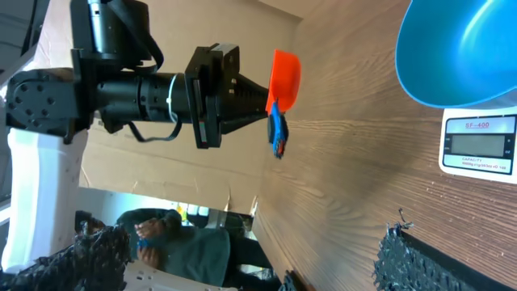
How far forward along the gripper's axis does the blue bowl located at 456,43 sit relative to the gripper's fingertips? Tell me briefly. Answer: Looks like 23.2 centimetres.
How far left/right must the TCP travel to sit in line with the scale located at 478,150? Answer in a sentence. Answer: I'd say 22.6 centimetres right.
Does the extended centerline of the gripper come within 1.9 centimetres of the orange scoop? (Y/N) Answer: N
In gripper terms, how much left/right and up/down until the tool tip points at the blue bowl? Tell me briefly. Answer: Just 21.6 centimetres right and 5.4 centimetres up.
How far from the camera would you say the orange scoop is? Tell me briefly. Answer: Somewhere near 25.0 centimetres.
